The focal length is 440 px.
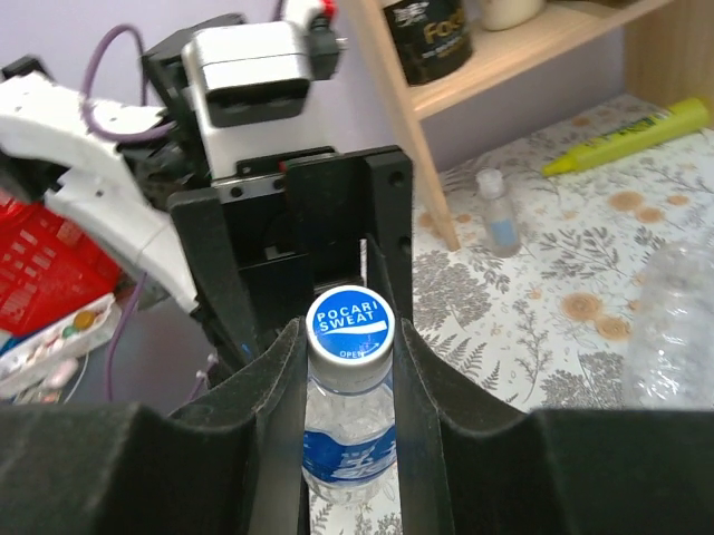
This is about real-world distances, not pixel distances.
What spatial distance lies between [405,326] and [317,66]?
11.3 cm

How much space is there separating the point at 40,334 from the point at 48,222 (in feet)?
0.73

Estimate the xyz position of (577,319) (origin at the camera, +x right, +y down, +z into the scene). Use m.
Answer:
(0.236, 0.050, 0.467)

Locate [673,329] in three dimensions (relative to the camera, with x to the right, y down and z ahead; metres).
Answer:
(0.260, 0.047, 0.357)

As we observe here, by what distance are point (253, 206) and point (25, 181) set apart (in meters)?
0.35

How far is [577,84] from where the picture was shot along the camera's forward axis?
0.71 meters

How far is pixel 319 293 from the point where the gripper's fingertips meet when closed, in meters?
0.11

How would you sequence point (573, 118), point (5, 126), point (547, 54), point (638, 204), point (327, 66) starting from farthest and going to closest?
point (573, 118), point (638, 204), point (547, 54), point (5, 126), point (327, 66)

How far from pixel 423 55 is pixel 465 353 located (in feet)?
1.12

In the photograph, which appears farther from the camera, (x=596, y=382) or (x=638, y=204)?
(x=638, y=204)

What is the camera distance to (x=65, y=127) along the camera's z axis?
0.34 metres

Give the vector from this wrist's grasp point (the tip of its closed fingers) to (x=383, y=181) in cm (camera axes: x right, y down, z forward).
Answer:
(1.3, -6.2, 5.6)

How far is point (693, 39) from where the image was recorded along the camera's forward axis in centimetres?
55.6

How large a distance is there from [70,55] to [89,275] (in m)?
0.41

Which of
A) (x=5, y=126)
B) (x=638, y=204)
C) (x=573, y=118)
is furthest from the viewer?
(x=573, y=118)

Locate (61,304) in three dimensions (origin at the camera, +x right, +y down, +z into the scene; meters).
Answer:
(-0.608, 0.067, 0.892)

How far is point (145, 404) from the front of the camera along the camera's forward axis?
65.0cm

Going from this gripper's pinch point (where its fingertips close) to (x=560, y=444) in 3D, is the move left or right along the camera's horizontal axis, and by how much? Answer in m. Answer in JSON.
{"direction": "right", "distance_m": 0.016}

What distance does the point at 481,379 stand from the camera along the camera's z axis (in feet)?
1.51

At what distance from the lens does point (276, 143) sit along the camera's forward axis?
207mm

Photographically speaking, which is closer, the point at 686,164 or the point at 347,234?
the point at 347,234

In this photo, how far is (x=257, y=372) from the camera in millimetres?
94

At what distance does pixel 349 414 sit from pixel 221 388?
0.262 ft

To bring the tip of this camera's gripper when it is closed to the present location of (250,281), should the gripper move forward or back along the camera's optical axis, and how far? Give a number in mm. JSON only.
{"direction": "forward", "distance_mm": 82}

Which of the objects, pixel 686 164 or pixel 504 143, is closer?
pixel 686 164

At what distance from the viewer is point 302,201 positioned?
213 millimetres

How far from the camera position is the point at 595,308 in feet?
1.54
